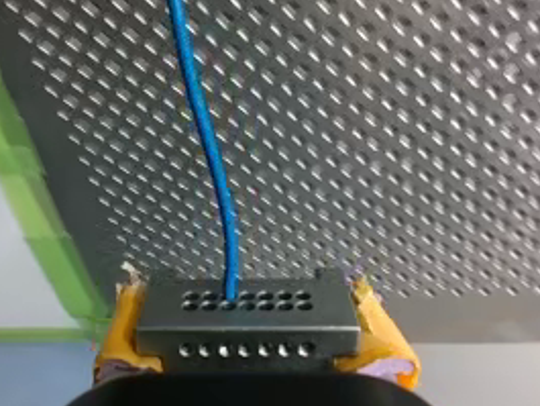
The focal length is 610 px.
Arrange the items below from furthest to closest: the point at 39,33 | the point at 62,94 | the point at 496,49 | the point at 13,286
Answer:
the point at 13,286, the point at 62,94, the point at 39,33, the point at 496,49

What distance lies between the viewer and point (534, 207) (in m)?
0.429

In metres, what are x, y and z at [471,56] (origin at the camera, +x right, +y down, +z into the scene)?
(0.115, -0.084, 0.363)

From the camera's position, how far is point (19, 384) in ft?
2.233

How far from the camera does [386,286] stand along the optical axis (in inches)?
19.71

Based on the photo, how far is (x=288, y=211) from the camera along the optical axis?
45.8 cm

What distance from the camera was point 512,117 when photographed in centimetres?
38.6

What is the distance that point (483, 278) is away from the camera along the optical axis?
1.569 feet

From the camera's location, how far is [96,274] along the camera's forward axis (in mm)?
535

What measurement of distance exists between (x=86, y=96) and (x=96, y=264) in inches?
6.70

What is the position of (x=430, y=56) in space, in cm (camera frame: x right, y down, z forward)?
(9.3, -8.5, 36.6)

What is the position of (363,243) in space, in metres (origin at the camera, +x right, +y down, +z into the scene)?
(0.071, 0.031, 0.470)

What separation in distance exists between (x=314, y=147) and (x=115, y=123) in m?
0.140

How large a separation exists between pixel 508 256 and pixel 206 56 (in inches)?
10.32

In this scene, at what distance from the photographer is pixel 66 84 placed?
1.339ft

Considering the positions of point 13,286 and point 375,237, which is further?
point 13,286

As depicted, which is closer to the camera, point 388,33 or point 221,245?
point 388,33

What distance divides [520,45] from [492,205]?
0.116m

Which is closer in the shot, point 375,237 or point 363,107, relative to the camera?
point 363,107

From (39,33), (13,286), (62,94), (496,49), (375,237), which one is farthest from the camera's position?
(13,286)

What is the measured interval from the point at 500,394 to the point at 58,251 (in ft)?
1.378

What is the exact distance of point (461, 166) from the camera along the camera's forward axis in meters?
0.414

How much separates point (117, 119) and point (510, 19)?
0.826 feet
